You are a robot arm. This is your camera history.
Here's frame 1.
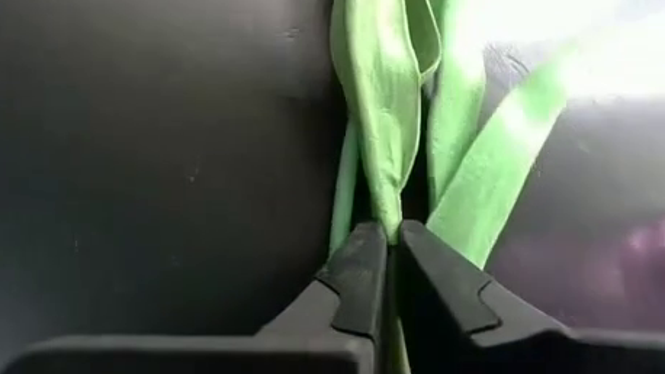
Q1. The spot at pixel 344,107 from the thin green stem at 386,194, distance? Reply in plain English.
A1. approx 1.2 inches

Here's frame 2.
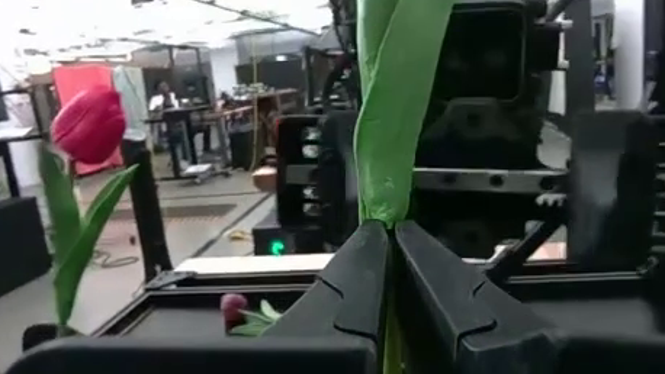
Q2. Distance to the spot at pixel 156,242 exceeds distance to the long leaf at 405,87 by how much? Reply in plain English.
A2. About 102.4 inches.

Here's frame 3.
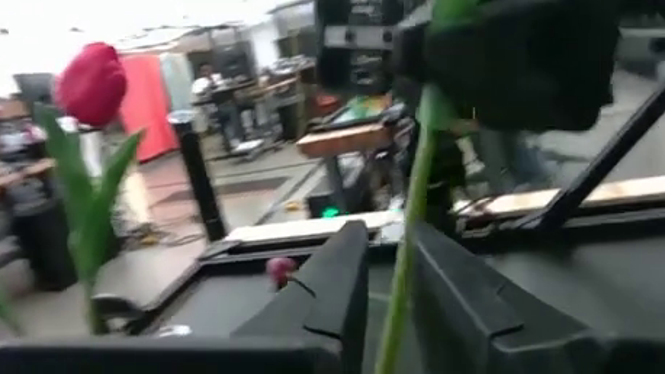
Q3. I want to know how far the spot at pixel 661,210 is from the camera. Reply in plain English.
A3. It's 21.6 inches away.

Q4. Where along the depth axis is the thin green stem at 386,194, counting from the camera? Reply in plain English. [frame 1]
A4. It's 4.1 inches away.

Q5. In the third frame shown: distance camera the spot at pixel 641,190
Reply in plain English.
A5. 23.9 inches from the camera.

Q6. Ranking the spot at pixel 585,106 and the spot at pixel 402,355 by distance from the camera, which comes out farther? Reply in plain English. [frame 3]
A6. The spot at pixel 402,355 is the more distant one.

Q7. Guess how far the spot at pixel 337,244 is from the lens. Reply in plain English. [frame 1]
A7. 4.3 inches, roughly.

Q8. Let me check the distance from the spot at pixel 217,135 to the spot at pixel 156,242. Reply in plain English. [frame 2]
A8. 123.4 inches or so.

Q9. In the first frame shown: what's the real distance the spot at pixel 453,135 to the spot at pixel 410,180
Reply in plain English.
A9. 0.7 inches or so.

